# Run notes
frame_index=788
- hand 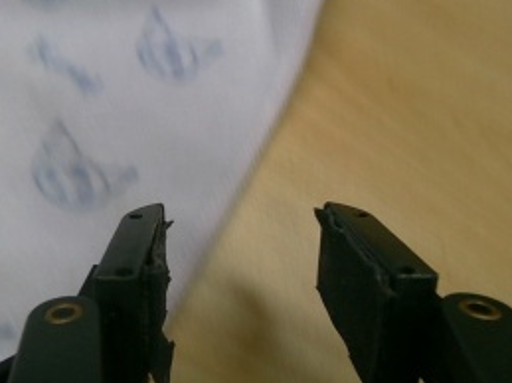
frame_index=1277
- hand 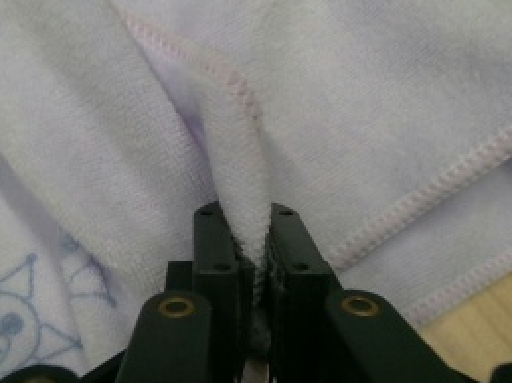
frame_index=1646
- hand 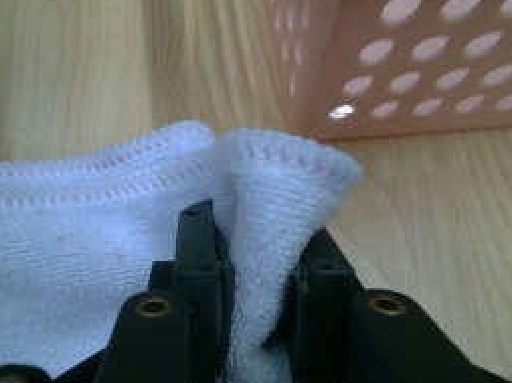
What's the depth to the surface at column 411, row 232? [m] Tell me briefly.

Depth: 0.161 m.

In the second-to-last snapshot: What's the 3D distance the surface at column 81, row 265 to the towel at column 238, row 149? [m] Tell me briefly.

approx 0.056 m

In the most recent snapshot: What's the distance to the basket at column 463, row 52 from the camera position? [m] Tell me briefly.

Around 0.128 m.

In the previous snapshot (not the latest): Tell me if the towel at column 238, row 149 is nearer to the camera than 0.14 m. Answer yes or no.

Yes

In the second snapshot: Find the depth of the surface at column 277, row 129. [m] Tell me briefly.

Roughly 0.132 m.

